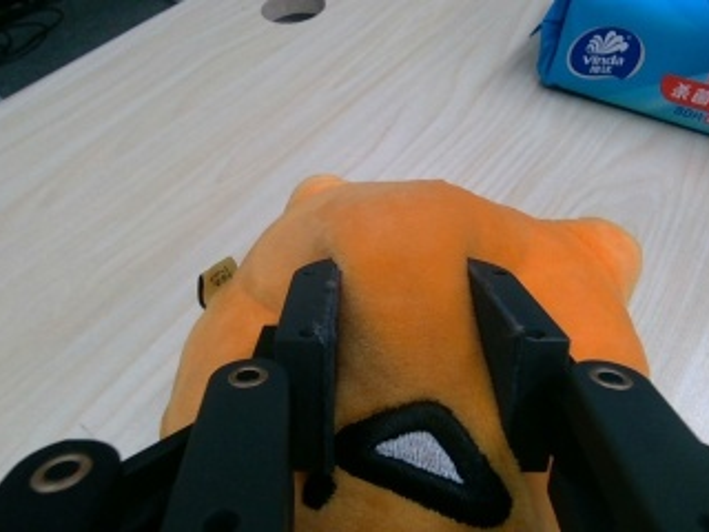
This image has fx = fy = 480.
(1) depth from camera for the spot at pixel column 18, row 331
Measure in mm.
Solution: Roughly 223 mm from the viewpoint.
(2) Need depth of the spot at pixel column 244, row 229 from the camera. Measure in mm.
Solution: It's roughly 247 mm from the lens.
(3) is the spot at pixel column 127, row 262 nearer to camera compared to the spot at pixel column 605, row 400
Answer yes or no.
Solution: No
